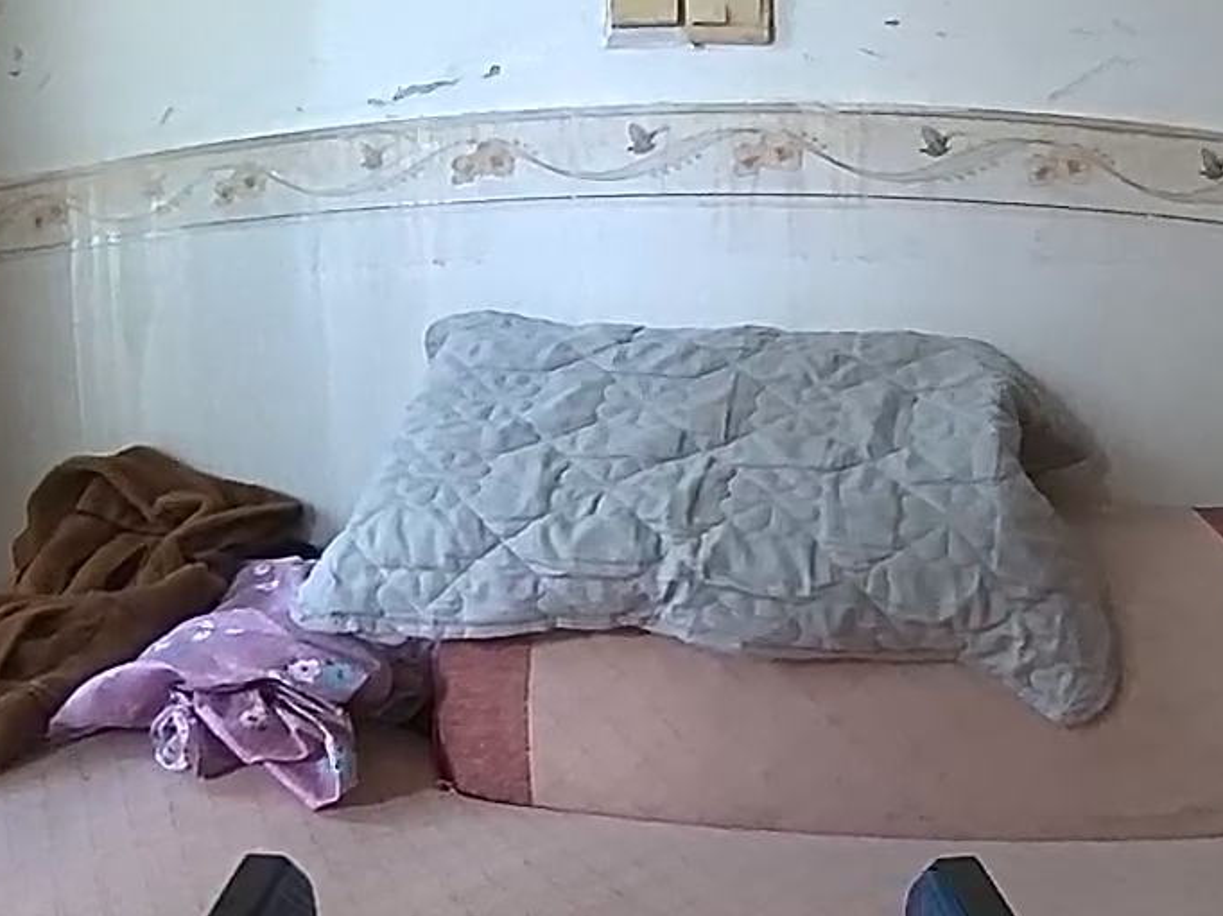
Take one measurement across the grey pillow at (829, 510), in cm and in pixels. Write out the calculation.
Actual span ≈ 57.8 cm
Opposite edges: (386, 458), (1075, 540)
Span in pixels = √((1075 - 386)² + (540 - 458)²) = 694 px
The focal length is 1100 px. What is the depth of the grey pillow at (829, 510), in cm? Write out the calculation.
Distance = focal length · actual span / span in pixels = 1100 · 57.8 / 694 = 91.6 cm
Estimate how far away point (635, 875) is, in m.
0.79
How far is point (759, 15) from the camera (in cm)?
102.4
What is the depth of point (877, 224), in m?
1.05
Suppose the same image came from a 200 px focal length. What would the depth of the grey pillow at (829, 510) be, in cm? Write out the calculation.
Distance = focal length · actual span / span in pixels = 200 · 57.8 / 694 = 16.7 cm
